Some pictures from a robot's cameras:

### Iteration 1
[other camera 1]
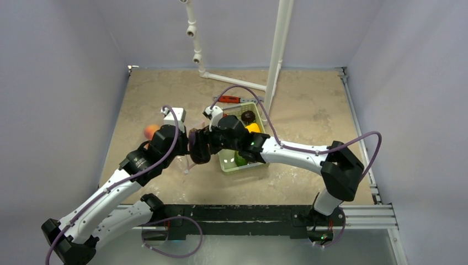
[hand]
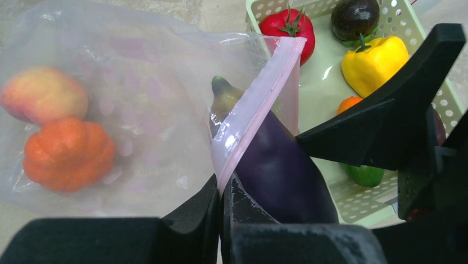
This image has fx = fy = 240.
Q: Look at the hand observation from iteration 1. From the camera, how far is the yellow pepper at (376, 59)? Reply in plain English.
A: From where the picture was taken, the yellow pepper at (376, 59) is about 30.6 cm away.
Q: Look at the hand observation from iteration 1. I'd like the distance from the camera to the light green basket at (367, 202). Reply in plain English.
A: The image puts the light green basket at (367, 202) at a depth of 28.6 cm.

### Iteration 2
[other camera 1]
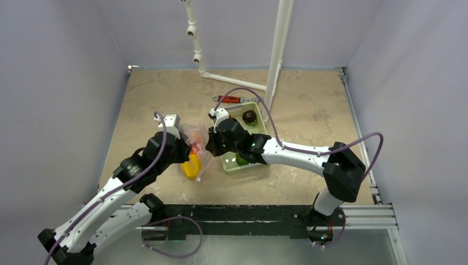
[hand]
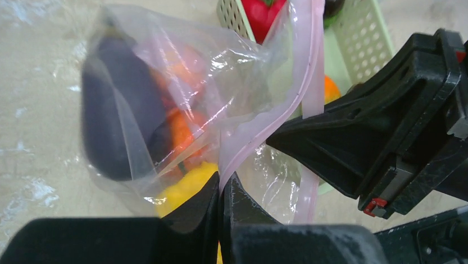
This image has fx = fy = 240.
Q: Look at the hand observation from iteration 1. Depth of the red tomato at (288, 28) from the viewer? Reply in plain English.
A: The red tomato at (288, 28) is at a depth of 29.9 cm.

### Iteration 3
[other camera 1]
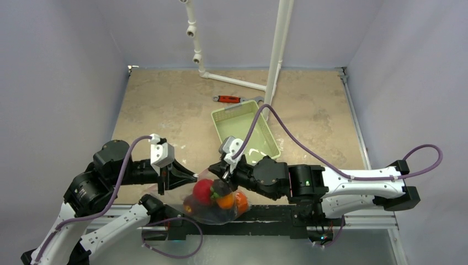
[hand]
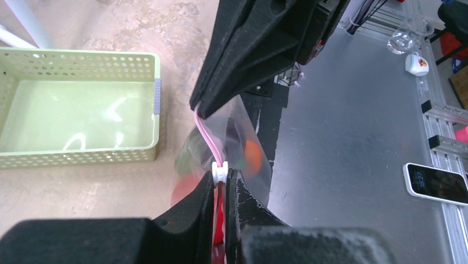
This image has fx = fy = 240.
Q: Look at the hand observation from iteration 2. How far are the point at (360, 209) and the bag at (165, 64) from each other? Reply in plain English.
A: The distance from the point at (360, 209) to the bag at (165, 64) is 25.1 cm.
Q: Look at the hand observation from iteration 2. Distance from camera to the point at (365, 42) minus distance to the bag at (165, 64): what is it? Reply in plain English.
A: The depth of the point at (365, 42) exceeds that of the bag at (165, 64) by 7.3 cm.
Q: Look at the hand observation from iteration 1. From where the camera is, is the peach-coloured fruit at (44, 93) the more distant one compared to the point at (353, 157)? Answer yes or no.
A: yes
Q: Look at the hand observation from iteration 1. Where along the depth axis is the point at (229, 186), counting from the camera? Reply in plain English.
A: The z-distance from the camera to the point at (229, 186) is 11.1 cm.
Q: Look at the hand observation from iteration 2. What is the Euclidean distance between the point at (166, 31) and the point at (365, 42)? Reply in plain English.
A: The direct distance between the point at (166, 31) and the point at (365, 42) works out to 29.2 cm.
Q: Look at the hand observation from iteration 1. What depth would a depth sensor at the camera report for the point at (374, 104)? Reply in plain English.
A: The depth at the point at (374, 104) is 14.0 cm.
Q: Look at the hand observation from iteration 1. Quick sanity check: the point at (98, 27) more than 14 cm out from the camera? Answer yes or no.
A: yes
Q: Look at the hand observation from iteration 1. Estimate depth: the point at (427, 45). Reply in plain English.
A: The distance between the lens and the point at (427, 45) is 11.5 cm.
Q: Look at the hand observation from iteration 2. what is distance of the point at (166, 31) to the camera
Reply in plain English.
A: The distance from the camera to the point at (166, 31) comes out to 29.9 cm.
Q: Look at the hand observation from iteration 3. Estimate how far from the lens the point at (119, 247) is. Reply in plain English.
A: As far as I can tell, the point at (119, 247) is 3.0 cm from the camera.
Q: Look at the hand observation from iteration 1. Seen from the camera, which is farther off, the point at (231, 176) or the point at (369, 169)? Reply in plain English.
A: When the point at (231, 176) and the point at (369, 169) are compared by camera distance, the farther is the point at (369, 169).
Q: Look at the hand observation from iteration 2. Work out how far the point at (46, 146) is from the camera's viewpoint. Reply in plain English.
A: The depth at the point at (46, 146) is 27.1 cm.
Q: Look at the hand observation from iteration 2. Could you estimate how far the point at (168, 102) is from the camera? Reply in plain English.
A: Relative to the camera, the point at (168, 102) sits at a depth of 28.5 cm.
